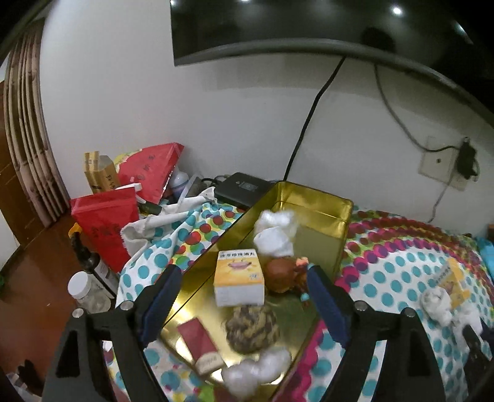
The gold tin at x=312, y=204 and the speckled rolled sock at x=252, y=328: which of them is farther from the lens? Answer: the gold tin
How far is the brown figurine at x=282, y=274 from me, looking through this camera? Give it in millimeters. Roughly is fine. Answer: 210 mm
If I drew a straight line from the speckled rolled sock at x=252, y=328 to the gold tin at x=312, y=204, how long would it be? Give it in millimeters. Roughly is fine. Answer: 267 mm
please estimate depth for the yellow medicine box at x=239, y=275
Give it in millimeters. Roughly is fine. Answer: 192 mm
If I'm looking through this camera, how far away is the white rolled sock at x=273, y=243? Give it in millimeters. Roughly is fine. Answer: 235 mm
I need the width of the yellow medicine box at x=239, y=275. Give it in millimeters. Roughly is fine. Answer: 51 mm
